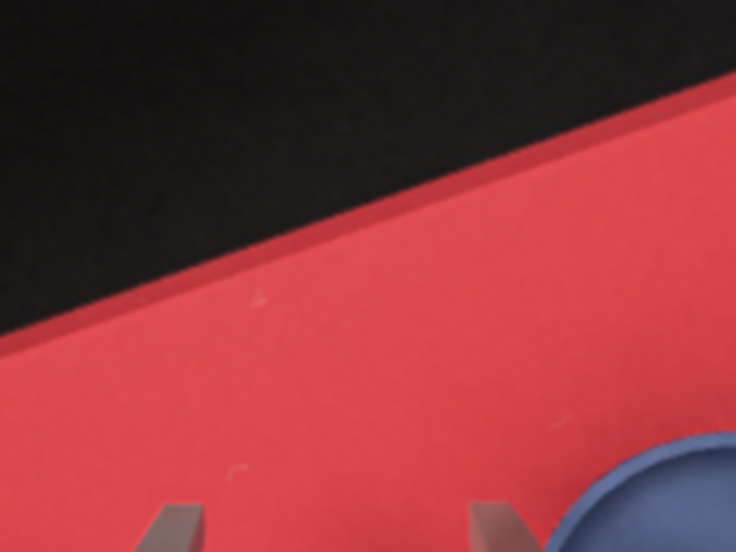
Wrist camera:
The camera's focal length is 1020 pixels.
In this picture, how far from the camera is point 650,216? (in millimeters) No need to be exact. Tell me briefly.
The depth is 232 millimeters.

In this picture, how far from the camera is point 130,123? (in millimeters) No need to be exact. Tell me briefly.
The depth is 1139 millimeters.

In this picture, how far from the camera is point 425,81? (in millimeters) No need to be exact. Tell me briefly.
The depth is 1139 millimeters.

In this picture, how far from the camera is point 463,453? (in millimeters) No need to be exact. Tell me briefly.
The depth is 245 millimeters.

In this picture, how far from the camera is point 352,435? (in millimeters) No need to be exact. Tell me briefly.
The depth is 243 millimeters.

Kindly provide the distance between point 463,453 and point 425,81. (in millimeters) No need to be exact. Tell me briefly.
About 933 millimeters apart.

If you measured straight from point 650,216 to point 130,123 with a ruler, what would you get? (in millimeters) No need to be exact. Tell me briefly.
Straight line: 981 millimeters.

